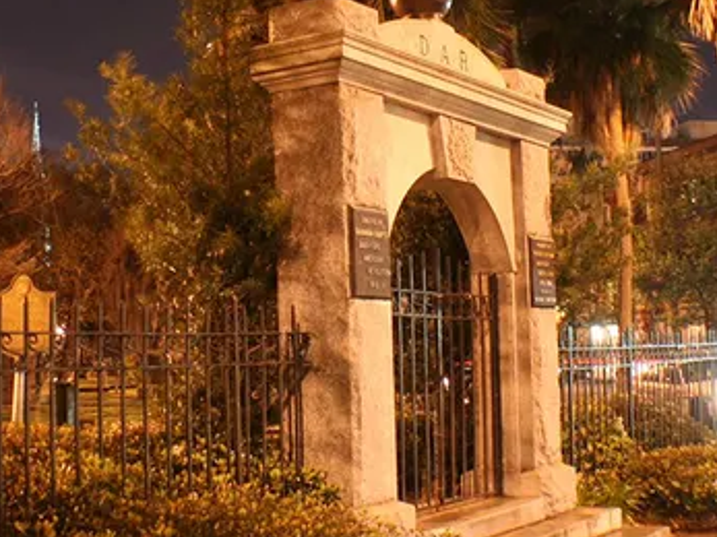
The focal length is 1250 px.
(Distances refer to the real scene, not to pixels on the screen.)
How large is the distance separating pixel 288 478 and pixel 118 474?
1129mm

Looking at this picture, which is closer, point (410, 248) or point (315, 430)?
point (315, 430)

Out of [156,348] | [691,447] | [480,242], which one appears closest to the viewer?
[156,348]

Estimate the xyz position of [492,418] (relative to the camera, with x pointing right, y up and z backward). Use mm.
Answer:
(1098, -1225, -10508)

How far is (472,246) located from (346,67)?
297 centimetres

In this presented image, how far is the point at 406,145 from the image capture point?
881 cm

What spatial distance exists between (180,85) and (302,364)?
2833 millimetres

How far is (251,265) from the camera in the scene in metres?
8.70

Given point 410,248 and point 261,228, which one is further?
point 410,248

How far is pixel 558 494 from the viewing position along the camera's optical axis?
34.2ft

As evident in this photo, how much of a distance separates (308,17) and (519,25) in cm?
1592

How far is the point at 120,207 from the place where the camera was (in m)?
10.8

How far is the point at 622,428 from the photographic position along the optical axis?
12832 millimetres

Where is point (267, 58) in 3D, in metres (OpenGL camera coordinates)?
(-0.59, 1.36, -7.96)

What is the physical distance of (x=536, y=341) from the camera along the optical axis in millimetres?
10413

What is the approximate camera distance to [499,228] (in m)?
10.1

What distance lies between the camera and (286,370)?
805 cm

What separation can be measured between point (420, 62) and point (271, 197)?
4.79 ft

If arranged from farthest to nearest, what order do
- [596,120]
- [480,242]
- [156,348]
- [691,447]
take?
[596,120], [691,447], [480,242], [156,348]

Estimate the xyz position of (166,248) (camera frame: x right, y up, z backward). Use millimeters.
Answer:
(-1358, 140, -8741)

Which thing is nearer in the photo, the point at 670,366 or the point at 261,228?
the point at 261,228

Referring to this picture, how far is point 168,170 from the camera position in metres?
9.26

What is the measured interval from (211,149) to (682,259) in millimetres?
26162
